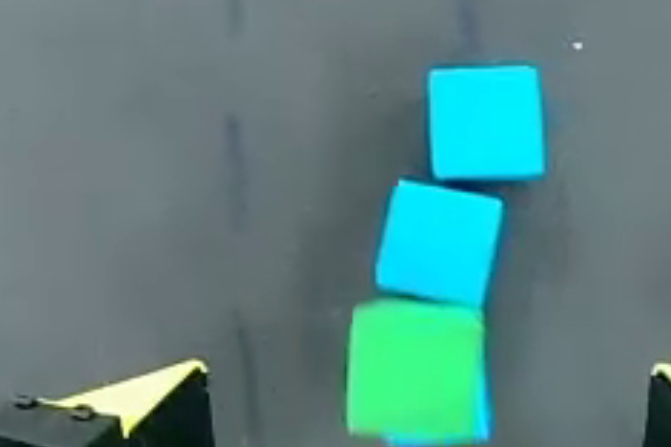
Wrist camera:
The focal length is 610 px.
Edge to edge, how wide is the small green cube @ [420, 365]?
3.1 centimeters
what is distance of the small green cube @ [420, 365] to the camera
13.0 centimeters
